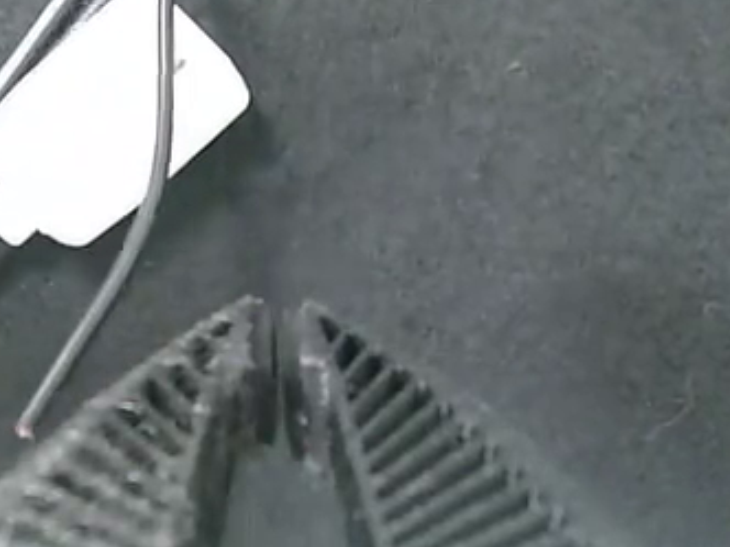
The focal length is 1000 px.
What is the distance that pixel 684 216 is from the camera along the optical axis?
199 mm

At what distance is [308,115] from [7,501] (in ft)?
0.408

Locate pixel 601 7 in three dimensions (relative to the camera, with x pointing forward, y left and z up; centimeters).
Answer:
(20.6, -4.9, 5.6)

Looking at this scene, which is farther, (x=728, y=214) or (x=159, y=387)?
(x=728, y=214)

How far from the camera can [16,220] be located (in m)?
0.192

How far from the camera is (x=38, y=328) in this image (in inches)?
7.95

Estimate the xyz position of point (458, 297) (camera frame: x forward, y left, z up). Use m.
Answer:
(0.198, -0.018, -0.005)

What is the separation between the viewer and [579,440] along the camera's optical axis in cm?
19.3

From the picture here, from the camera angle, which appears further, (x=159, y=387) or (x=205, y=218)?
(x=205, y=218)

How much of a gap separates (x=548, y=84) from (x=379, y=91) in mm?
35

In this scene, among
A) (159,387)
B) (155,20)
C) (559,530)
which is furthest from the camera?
(155,20)

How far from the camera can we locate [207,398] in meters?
0.113

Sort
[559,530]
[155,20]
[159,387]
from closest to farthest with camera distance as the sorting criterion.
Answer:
[559,530] → [159,387] → [155,20]

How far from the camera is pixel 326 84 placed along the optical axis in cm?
20.6

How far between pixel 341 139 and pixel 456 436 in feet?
0.355

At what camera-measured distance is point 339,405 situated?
0.115 metres

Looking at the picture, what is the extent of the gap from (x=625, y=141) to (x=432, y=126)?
0.129 ft

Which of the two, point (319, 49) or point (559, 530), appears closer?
point (559, 530)

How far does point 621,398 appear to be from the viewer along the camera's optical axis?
0.636 feet

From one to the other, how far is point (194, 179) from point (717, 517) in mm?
120

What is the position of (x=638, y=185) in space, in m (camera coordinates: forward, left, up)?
(0.200, -0.055, 0.018)

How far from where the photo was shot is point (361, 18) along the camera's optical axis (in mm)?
208

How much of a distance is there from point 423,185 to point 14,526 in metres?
0.124
